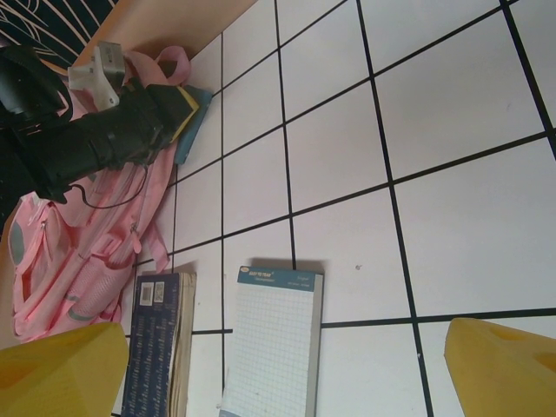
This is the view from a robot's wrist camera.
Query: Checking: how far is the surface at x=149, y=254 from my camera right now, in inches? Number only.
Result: 19.1
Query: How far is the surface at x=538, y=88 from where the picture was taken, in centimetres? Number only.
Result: 21.0
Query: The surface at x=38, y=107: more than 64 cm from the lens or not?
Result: no
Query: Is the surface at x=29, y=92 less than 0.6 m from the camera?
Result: yes
